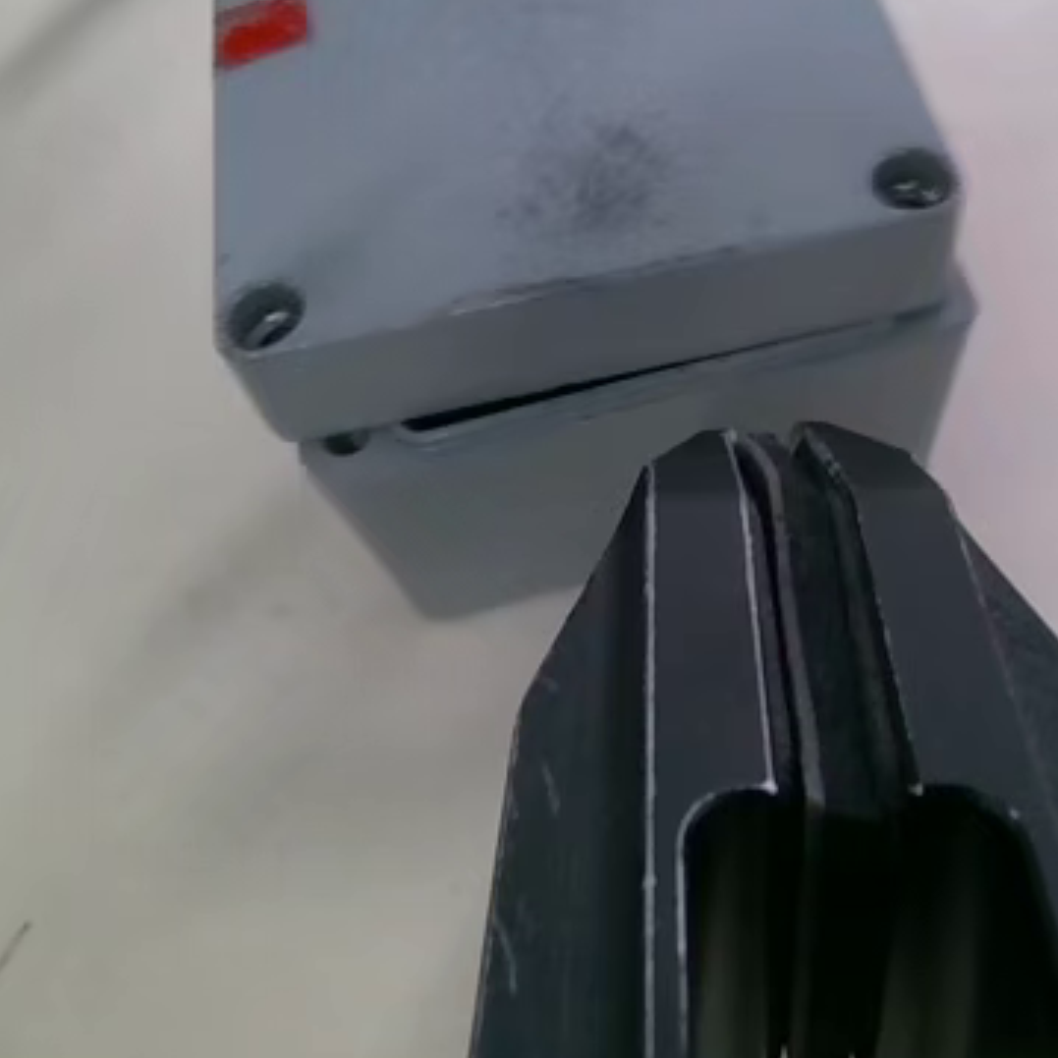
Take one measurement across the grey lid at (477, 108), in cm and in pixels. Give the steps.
Actual size ≈ 6.7 cm
Endpoints: (220, 162), (886, 24)
Size in pixels = √((886 - 220)² + (162 - 24)²) = 680 px
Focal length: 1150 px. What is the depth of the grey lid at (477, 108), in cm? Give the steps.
Distance = focal length · actual size / size in pixels = 1150 · 6.7 / 680 = 11.3 cm
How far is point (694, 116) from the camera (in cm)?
11.0
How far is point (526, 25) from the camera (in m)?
0.119
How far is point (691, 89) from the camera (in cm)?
11.2
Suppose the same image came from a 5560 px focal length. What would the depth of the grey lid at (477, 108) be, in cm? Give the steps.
Distance = focal length · actual size / size in pixels = 5560 · 6.7 / 680 = 54.8 cm
